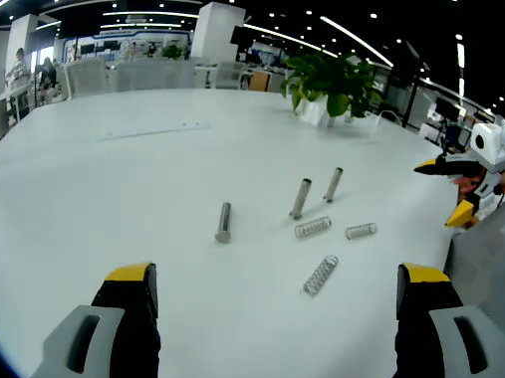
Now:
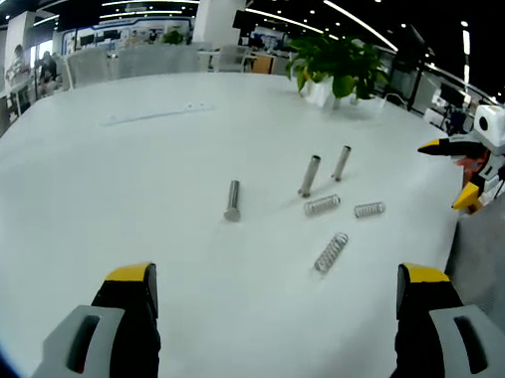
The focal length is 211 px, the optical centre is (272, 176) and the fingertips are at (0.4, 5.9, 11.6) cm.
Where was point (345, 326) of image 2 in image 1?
[335, 344]
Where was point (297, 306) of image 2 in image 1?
[286, 326]
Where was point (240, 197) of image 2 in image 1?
[231, 219]
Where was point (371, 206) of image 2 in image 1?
[362, 227]
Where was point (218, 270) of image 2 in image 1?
[209, 290]
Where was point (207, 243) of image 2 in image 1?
[199, 263]
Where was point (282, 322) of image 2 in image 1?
[272, 341]
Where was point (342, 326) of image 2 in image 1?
[332, 344]
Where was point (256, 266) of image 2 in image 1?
[246, 287]
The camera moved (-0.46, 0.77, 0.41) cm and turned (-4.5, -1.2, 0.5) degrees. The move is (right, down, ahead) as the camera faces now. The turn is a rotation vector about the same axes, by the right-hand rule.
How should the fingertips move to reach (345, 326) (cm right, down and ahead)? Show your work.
Match in image 1: (335, 344)
Lens distortion: too large to triangulate
Estimated depth ≈ 13.9 cm
Right of the camera ≈ 6.2 cm
Down from the camera ≈ 12.9 cm
Offset = (right, down, depth) - fingertips = (6.2, 12.9, 13.9) - (0.4, 5.9, 11.6) = (5.8, 7.0, 2.3) cm
Would closing now pinch that exact spot? no
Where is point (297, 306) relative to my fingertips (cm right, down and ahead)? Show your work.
Match in image 1: (286, 326)
Lens distortion: too large to triangulate
Estimated depth ≈ 15.2 cm
Right of the camera ≈ 2.1 cm
Down from the camera ≈ 11.0 cm
Offset = (right, down, depth) - fingertips = (2.1, 11.0, 15.2) - (0.4, 5.9, 11.6) = (1.7, 5.1, 3.6) cm
Would closing now pinch that exact spot? no
